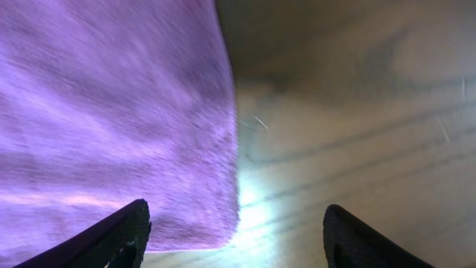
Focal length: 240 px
### Compute the left/right, up/down and forward/back components of the move to the purple cloth at column 117, row 136, in the hand frame.
Move 0.073m to the left, 0.007m up and 0.062m forward.

